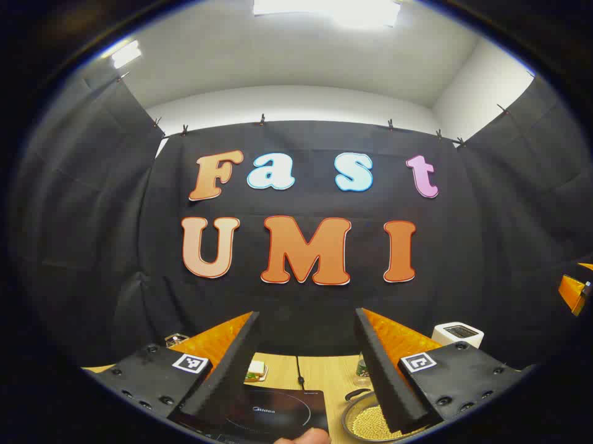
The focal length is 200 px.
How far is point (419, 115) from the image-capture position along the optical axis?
196.7cm

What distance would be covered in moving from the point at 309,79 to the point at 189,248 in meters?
2.602

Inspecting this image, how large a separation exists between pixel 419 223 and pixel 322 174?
582 mm

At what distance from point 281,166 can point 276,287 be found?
69.6 cm

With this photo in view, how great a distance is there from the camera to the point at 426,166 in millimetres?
986

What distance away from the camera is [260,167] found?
1036 mm

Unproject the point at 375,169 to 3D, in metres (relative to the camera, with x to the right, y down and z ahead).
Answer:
(0.430, -0.331, 0.989)

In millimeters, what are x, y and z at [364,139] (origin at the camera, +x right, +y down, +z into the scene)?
(416, -590, 1080)

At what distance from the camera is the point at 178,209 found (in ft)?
3.226

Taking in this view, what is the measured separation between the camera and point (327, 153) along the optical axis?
1045mm

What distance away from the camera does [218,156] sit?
108.6cm

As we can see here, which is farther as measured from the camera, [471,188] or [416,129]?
[416,129]

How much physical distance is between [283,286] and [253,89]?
2.661 m

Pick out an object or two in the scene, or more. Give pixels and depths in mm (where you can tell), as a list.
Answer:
- metal pot [367, 424]
- sandwich [257, 370]: 461 mm
- black induction cooktop [273, 411]

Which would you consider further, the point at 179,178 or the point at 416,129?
the point at 416,129

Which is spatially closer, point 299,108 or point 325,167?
point 325,167

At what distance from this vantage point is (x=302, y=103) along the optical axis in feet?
6.436

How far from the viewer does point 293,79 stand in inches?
77.09
